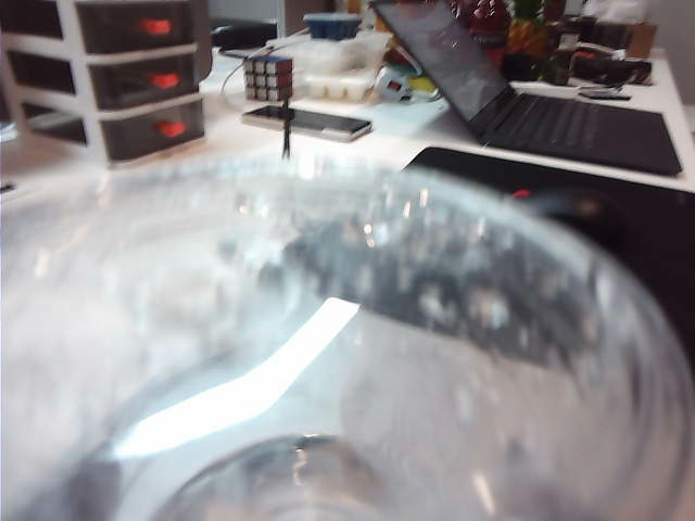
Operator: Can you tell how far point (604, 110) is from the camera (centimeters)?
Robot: 76.3
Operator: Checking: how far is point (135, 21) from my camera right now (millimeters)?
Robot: 455
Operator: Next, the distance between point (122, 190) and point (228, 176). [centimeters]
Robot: 9.5
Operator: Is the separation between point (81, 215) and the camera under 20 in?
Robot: Yes.
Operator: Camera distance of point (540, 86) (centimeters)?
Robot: 89.3
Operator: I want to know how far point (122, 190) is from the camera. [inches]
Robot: 17.4
